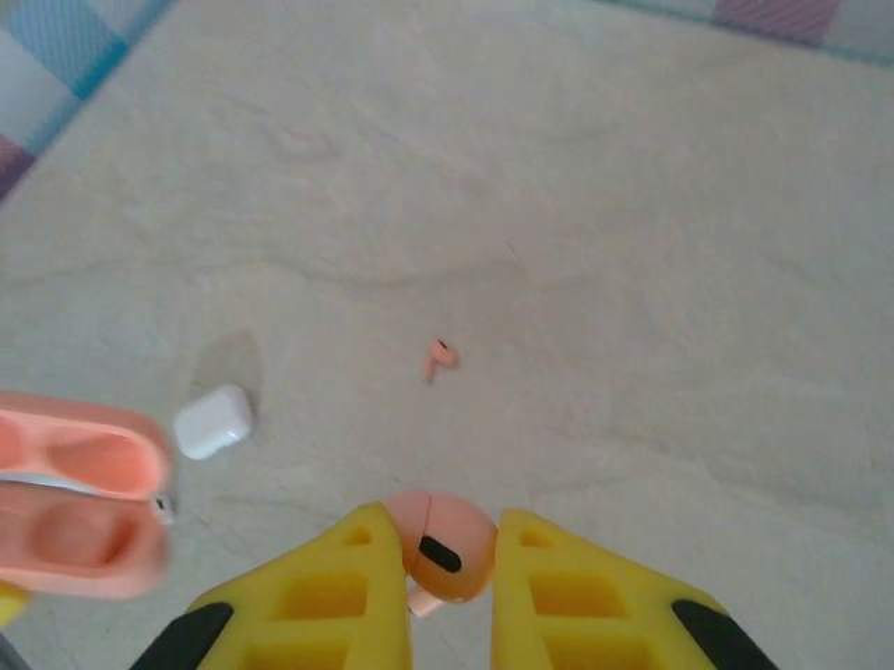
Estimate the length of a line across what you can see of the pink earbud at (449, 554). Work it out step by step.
Actual size: about 1.6 cm
Opposite edges: (435, 494), (460, 601)
Apparent size = sqrt((460 - 435)^2 + (601 - 494)^2) = 110 px
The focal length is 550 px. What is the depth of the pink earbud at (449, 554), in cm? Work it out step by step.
Depth = focal length * actual size / apparent size = 550 * 1.6 / 110 = 8.0 cm
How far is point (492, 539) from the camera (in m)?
0.083
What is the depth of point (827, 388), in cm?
34.3
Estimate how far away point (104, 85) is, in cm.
60.6
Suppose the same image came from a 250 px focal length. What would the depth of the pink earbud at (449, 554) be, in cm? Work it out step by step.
Depth = focal length * actual size / apparent size = 250 * 1.6 / 110 = 3.6 cm
